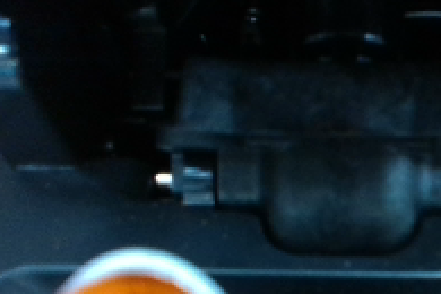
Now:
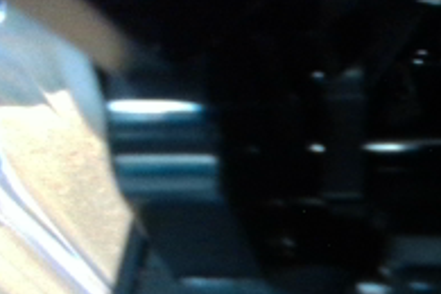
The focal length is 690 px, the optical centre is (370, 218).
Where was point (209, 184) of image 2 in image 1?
[13, 80]
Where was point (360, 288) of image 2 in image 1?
[157, 178]
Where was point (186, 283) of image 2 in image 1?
[20, 170]
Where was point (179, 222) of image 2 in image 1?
[0, 114]
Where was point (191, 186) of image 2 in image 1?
[1, 82]
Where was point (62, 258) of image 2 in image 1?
out of view
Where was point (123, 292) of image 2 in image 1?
out of view
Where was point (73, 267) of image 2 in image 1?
out of view
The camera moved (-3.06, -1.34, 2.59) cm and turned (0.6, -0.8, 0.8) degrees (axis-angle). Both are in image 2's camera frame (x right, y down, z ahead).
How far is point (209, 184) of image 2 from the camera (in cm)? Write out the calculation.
Same point in image 1: (13, 80)
Lens distortion: small
With the camera's turn undone = (13, 80) rotated by (-0.6, 0.8, -0.8) degrees = (24, 93)
Parallax in x = 24 − 209 = -185 px
Pixels from centre = 24 − 370 = -346 px
Depth = (focal length × move right − pixels from centre × move ahead) / parallax = (690 × (-3.06) − (-346) × 2.59) / (-185) = (-2111.4 − (-896.14)) / (-185) = -1215.26 / (-185) = 6.6 cm
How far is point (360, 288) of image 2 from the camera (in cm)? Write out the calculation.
Same point in image 1: (157, 178)
Lens distortion: small
With the camera's turn undone = (157, 178) rotated by (-0.6, 0.8, -0.8) degrees = (167, 188)
Parallax in x = 167 − 360 = -193 px
Pixels from centre = 167 − 370 = -203 px
Depth = (focal length × move right − pixels from centre × move ahead) / parallax = (690 × (-3.06) − (-203) × 2.59) / (-193) = (-2111.4 − (-525.77)) / (-193) = -1585.63 / (-193) = 8.2 cm
